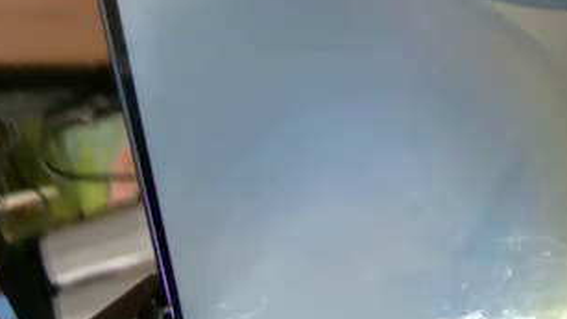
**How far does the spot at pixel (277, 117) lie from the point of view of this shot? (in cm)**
7.4

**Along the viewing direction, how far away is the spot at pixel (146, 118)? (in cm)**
7.7

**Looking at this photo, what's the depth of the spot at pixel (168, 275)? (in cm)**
9.1

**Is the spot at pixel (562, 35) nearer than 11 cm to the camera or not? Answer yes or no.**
Yes.

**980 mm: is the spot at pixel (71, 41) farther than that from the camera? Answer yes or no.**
No.

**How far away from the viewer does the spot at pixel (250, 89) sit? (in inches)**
2.9

